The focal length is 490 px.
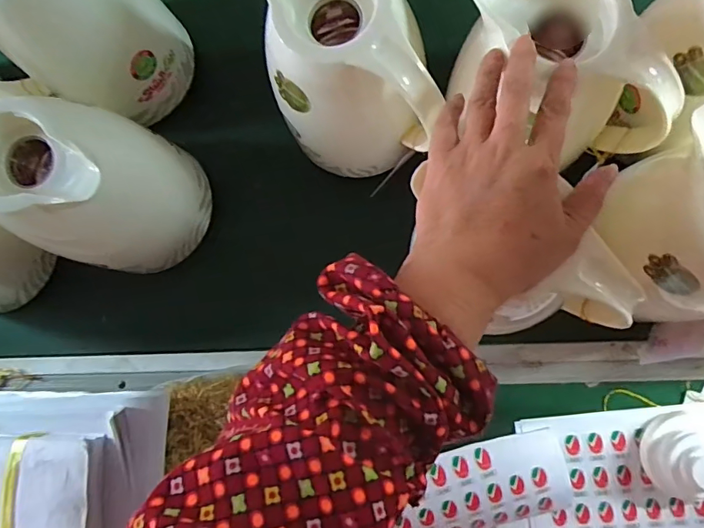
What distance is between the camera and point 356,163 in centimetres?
49.3

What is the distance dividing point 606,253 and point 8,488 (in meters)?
0.443

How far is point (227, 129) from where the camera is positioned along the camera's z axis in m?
0.599

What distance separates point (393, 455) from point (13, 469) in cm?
29.6

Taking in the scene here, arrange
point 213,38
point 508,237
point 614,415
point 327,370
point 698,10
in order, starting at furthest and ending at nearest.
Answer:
point 213,38 > point 614,415 > point 698,10 > point 508,237 > point 327,370

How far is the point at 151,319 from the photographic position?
20.38 inches

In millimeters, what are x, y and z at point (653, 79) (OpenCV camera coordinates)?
(208, -127, 331)

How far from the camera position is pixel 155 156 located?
0.450 m

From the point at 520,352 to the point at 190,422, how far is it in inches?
12.66

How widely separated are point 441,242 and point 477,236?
21 millimetres

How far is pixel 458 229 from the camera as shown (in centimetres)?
28.9

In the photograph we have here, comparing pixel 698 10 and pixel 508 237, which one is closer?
pixel 508 237

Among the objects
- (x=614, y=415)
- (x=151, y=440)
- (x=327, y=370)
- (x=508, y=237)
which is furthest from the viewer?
(x=614, y=415)

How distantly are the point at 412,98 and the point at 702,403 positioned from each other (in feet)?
1.328

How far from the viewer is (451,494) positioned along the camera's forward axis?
43.8 cm

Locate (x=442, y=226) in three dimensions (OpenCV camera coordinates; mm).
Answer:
(55, -23, 295)

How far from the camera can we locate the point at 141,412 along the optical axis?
41.7 cm

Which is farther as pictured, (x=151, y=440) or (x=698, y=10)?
(x=151, y=440)

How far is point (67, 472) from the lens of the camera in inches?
14.41

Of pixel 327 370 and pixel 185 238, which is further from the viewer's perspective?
pixel 185 238

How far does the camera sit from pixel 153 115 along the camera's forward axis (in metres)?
0.545

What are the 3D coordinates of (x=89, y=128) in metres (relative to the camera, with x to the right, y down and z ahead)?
(-0.205, -0.106, 0.390)

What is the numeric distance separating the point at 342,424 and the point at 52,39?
42.9cm
